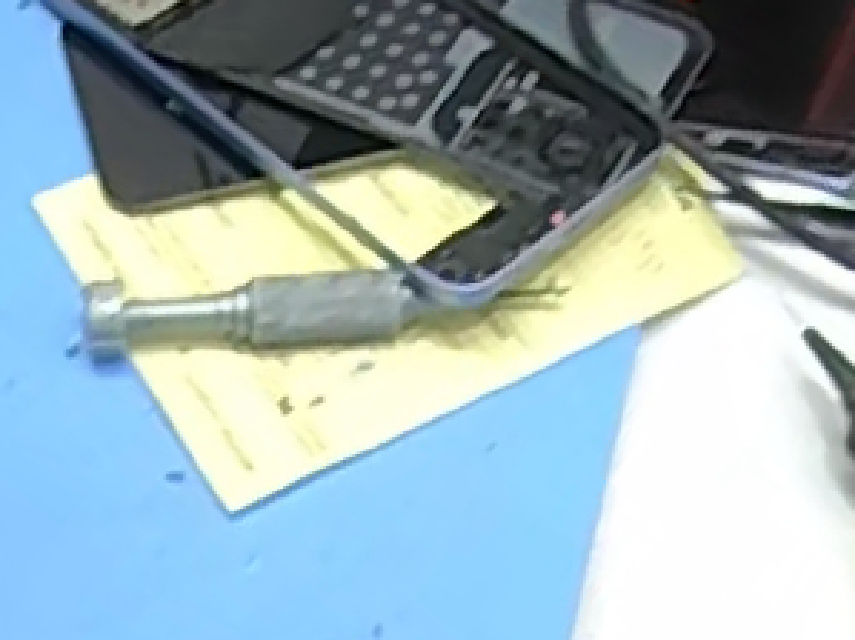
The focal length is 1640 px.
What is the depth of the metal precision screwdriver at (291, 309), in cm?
38.6
